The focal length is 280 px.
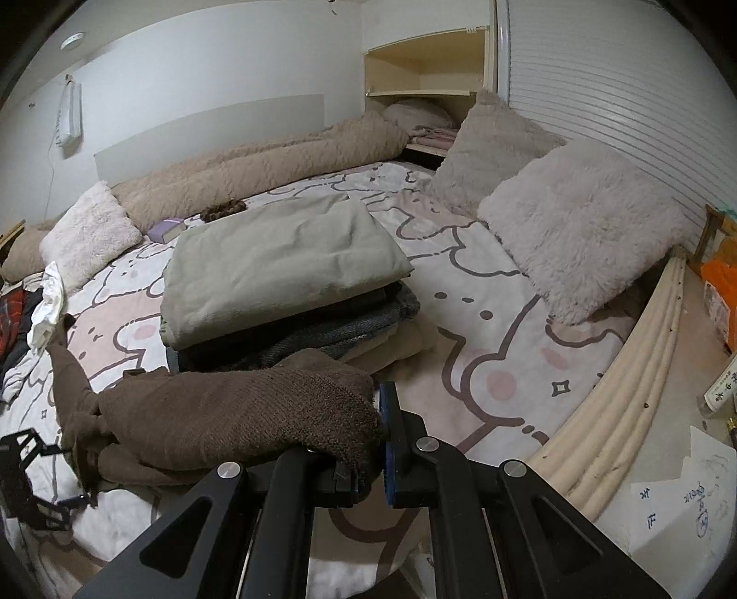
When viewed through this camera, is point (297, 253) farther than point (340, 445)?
Yes

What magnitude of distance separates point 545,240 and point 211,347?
1.660ft

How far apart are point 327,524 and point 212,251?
12.20 inches

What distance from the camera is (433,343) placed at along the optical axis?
1.109 feet

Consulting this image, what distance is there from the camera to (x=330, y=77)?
40.49 inches

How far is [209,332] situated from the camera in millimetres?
225

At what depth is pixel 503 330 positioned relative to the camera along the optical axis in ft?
1.201

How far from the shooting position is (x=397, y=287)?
298mm

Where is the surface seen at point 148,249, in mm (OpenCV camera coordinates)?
(-707, -208, 677)

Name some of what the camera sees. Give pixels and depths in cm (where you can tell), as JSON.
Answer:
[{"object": "rolled beige blanket", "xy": [258, 170], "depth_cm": 90.1}, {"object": "brown knit garment", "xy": [240, 410]}]

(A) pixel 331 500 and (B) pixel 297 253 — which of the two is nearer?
(A) pixel 331 500

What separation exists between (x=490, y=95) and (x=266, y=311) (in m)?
0.901

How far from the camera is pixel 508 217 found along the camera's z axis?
48.9 centimetres

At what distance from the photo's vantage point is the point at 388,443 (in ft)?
0.256

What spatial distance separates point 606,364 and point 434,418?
0.836 ft

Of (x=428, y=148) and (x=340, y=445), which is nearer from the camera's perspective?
(x=340, y=445)

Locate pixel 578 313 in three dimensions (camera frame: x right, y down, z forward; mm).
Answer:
(315, -3, 347)

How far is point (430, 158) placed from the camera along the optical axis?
3.426 ft
